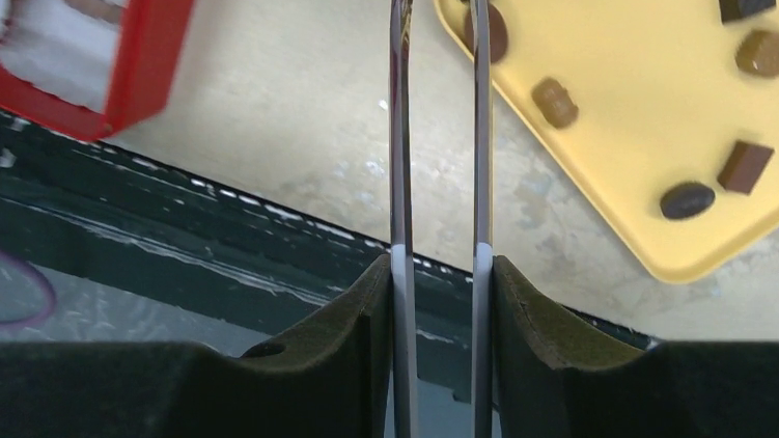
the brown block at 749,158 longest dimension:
35 mm
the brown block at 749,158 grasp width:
25 mm
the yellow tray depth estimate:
282 mm
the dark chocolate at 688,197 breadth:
24 mm
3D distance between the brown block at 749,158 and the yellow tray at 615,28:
132 mm
